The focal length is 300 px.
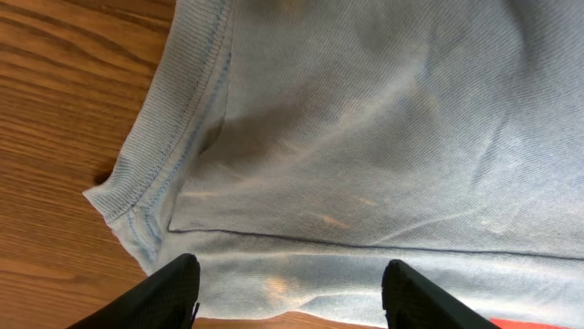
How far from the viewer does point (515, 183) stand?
0.378ft

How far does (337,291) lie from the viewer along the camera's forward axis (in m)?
0.162

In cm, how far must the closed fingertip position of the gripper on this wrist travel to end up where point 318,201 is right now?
4.1

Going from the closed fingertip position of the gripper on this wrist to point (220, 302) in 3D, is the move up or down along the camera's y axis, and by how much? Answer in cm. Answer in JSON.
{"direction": "down", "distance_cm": 4.5}

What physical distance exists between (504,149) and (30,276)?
0.268 meters

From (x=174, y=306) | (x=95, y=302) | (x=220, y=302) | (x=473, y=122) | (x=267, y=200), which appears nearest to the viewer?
(x=174, y=306)

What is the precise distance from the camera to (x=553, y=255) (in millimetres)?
135

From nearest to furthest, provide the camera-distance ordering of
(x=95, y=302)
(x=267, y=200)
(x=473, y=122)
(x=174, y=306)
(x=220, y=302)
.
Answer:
(x=174, y=306) → (x=473, y=122) → (x=267, y=200) → (x=220, y=302) → (x=95, y=302)

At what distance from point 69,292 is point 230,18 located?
8.24 inches

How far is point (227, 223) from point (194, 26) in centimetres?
8.5

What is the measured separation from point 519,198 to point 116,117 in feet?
0.539

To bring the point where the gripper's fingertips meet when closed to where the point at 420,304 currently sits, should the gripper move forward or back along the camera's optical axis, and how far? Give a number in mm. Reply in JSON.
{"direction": "back", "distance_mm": 25}

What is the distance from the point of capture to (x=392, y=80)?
9.8 centimetres

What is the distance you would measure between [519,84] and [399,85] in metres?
0.038

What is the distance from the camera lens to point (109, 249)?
163mm

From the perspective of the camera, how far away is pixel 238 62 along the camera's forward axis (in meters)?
0.099

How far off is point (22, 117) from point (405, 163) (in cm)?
15.5

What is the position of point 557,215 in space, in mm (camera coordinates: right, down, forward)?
(110, 21, 122)

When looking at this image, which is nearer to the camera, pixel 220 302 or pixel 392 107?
pixel 392 107

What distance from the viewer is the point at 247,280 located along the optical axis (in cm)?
16.2

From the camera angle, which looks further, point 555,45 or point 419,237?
point 419,237

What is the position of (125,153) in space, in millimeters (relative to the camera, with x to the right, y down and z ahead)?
(-71, -5, 125)

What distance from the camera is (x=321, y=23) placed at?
0.090 meters

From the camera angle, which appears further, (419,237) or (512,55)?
(419,237)

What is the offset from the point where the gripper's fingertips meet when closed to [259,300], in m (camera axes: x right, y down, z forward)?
(-0.018, 0.043, 0.072)

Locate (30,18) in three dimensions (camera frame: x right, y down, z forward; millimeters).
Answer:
(-87, -49, 97)

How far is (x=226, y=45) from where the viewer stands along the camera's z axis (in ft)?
0.317
